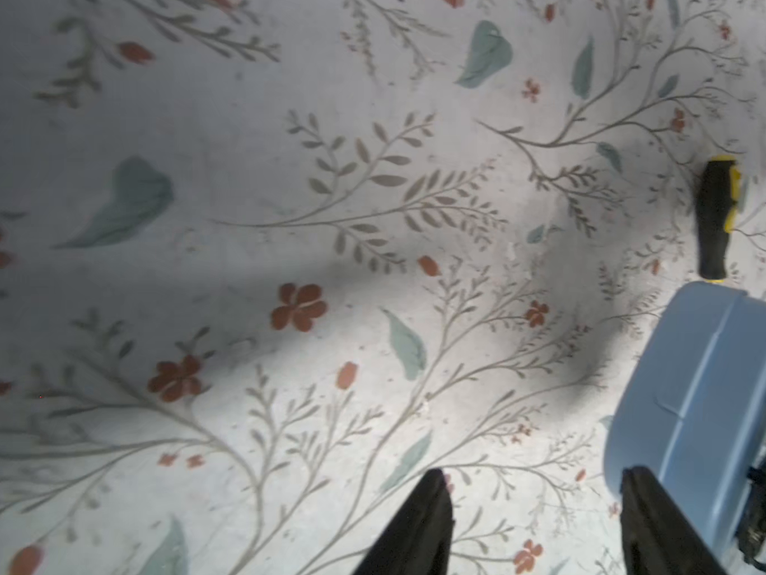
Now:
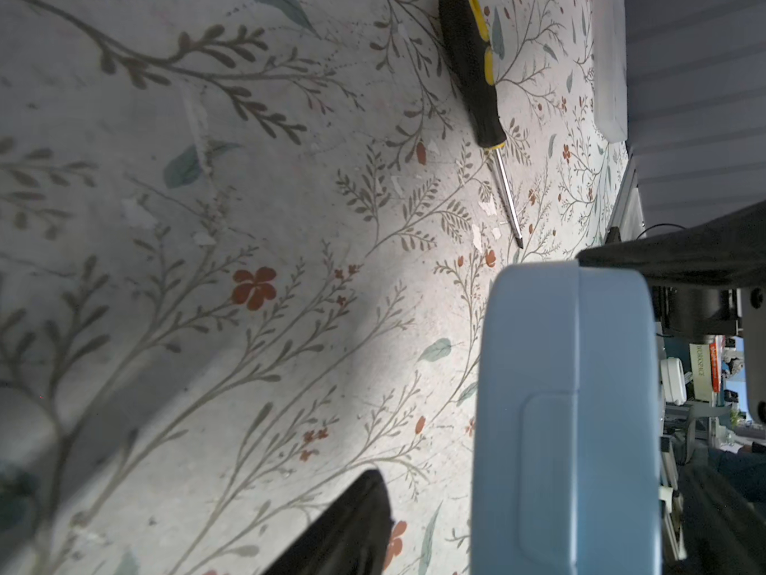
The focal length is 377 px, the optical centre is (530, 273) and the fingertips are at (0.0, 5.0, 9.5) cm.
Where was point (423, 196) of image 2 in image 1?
[646, 298]
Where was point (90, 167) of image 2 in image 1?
[506, 222]
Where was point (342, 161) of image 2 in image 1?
[606, 256]
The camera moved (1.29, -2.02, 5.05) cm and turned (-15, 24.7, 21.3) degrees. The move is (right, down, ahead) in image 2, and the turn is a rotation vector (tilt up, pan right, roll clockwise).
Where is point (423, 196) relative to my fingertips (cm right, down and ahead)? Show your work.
In image 1: (646, 298)
Lens distortion: small
With the camera's turn undone = (646, 298) rotated by (15, -24.7, -21.3) degrees = (466, 186)
Parallax in x = 466 − 423 = 43 px
Pixels from centre = 466 − 530 = -64 px
Depth = (focal length × move right − pixels from centre × move ahead) / parallax = (377 × 1.29 − (-64) × 5.05) / 43 = (486.33 − (-323.2)) / 43 = 809.53 / 43 = 18.8 cm
Right of the camera ≈ -5.4 cm
Down from the camera ≈ -3.6 cm
Offset = (right, down, depth) − fingertips = (-5.4, -3.6, 18.8) − (0.0, 5.0, 9.5) = (-5.4, -8.6, 9.3) cm
Between the fingers? no
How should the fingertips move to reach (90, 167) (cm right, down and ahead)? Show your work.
In image 1: (506, 222)
Lens distortion: small
With the camera's turn undone = (506, 222) rotated by (15, -24.7, -21.3) degrees = (277, 150)
Parallax in x = 277 − 90 = 187 px
Pixels from centre = 277 − 530 = -253 px
Depth = (focal length × move right − pixels from centre × move ahead) / parallax = (377 × 1.29 − (-253) × 5.05) / 187 = (486.33 − (-1277.65)) / 187 = 1763.98 / 187 = 9.4 cm
Right of the camera ≈ -11.0 cm
Down from the camera ≈ -2.5 cm
Offset = (right, down, depth) − fingertips = (-11.0, -2.5, 9.4) − (0.0, 5.0, 9.5) = (-11.0, -7.5, -0.1) cm
Between the fingers? no
